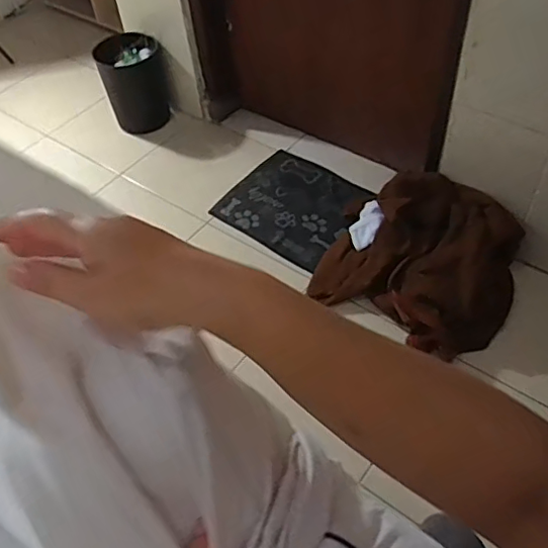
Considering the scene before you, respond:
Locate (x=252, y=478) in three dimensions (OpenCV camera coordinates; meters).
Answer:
(-0.013, 0.127, 0.354)

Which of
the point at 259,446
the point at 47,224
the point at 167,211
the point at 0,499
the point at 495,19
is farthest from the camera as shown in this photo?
the point at 167,211

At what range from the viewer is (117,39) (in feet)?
6.03

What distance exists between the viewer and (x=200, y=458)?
0.33 metres

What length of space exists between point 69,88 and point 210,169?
2.238ft

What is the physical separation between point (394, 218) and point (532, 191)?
1.791 ft

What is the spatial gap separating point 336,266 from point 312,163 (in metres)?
0.45

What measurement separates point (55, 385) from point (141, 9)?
1733mm

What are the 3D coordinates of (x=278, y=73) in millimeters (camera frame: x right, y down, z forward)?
(14, -638, 1812)

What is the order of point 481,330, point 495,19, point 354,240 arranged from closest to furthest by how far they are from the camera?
point 495,19 < point 481,330 < point 354,240

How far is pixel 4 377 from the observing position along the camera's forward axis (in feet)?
1.11

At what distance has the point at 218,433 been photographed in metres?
0.34

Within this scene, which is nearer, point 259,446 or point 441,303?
point 259,446

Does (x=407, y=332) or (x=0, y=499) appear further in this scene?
(x=407, y=332)

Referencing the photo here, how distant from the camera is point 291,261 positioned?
5.230 feet

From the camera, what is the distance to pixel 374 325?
1.43 m

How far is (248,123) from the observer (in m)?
1.94

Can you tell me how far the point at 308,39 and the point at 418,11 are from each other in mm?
426

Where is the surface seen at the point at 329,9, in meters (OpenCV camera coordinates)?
(0.152, -0.730, 1.574)

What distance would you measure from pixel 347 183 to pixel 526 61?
1.959 feet

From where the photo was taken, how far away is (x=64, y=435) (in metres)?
0.33

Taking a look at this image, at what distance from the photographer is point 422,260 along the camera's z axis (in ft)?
4.57

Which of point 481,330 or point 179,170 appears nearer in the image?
point 481,330
